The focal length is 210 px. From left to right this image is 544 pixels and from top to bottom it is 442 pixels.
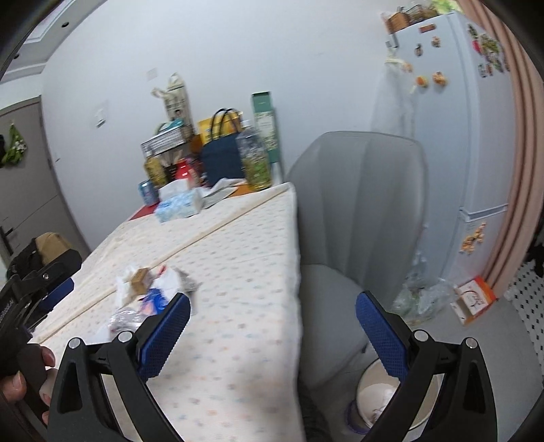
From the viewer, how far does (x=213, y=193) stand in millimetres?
725

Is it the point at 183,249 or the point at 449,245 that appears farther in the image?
the point at 449,245

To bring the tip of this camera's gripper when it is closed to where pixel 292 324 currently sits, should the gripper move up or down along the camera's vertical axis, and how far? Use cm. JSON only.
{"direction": "down", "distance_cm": 8.8}

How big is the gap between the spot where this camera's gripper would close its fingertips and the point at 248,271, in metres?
0.229

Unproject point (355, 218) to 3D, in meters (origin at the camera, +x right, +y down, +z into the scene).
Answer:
(0.252, -0.044, 0.597)

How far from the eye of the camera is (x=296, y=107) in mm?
905

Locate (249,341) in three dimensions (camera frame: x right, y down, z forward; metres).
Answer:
(-0.029, 0.137, 0.237)

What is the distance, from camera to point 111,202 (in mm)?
1199

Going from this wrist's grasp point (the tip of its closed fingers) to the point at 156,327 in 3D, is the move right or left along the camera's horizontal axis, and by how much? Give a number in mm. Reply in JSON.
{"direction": "left", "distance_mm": 50}

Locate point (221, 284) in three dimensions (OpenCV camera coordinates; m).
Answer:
(-0.085, 0.086, 0.335)

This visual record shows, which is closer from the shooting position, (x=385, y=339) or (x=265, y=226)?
(x=385, y=339)

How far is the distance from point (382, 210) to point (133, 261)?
0.655 m

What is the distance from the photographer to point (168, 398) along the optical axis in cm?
16.9

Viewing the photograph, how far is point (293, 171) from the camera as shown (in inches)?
27.08

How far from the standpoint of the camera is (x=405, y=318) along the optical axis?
0.827 metres

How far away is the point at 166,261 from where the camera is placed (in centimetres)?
42.1

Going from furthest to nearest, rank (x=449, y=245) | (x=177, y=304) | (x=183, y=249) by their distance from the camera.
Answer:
(x=449, y=245), (x=183, y=249), (x=177, y=304)

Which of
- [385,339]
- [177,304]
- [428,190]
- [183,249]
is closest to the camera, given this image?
[385,339]

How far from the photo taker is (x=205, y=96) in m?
0.872

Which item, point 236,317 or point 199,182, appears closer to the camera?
point 236,317

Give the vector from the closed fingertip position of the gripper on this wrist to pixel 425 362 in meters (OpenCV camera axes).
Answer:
(0.051, 0.008, -0.083)

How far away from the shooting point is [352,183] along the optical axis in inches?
23.03

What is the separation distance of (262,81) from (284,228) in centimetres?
83.4

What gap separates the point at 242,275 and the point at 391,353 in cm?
29.8

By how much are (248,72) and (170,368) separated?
45.06 inches

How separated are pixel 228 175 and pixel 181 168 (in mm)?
206

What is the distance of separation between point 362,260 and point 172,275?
20.92 inches
